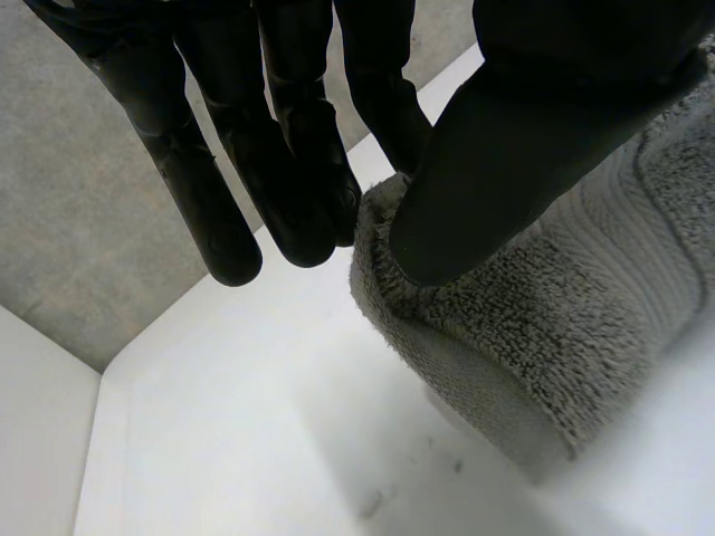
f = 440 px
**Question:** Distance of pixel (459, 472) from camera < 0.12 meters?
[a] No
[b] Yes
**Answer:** a

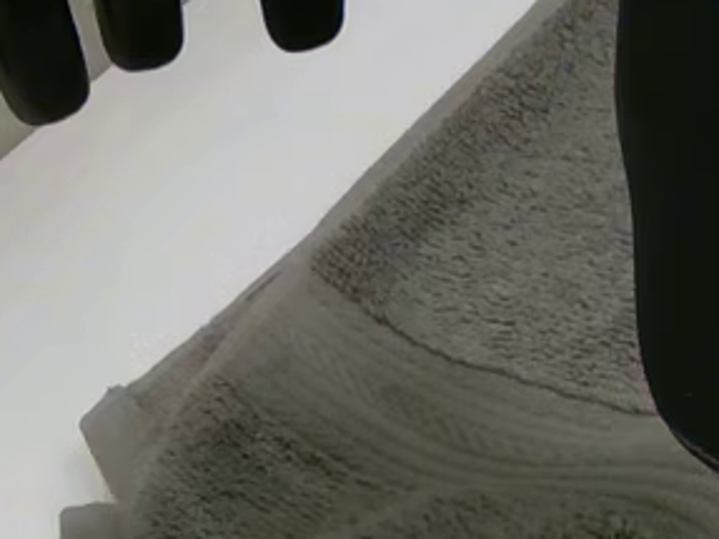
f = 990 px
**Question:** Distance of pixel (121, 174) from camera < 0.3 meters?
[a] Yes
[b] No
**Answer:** b

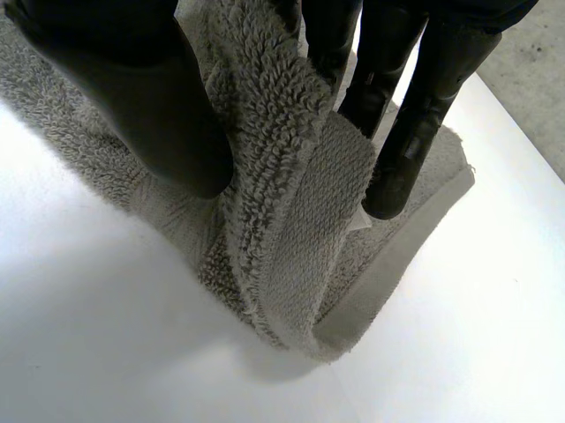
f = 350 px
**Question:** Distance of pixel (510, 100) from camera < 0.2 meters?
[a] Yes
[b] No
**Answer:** b

